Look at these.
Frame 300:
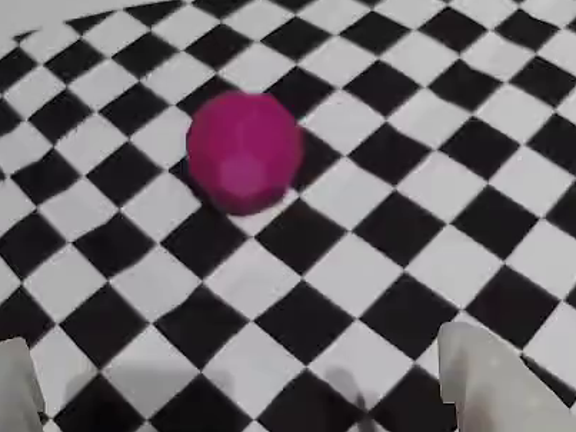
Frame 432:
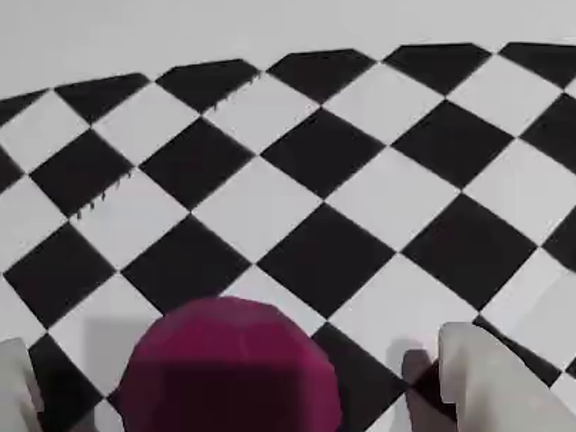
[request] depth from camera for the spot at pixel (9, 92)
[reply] 19.8 cm
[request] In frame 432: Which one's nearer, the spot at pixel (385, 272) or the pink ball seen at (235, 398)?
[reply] The pink ball seen at (235, 398)
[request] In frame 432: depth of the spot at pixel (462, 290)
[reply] 14.6 cm
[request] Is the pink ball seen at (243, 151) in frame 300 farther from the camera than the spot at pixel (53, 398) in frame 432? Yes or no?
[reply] Yes
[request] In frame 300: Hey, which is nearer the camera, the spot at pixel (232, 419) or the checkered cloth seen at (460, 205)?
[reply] The spot at pixel (232, 419)
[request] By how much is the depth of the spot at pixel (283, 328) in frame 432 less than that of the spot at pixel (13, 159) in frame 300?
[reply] 14.3 cm
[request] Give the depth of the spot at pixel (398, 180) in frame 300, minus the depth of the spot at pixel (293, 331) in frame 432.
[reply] 12.1 cm
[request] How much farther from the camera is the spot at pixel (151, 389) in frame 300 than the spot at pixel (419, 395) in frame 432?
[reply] 6.7 cm
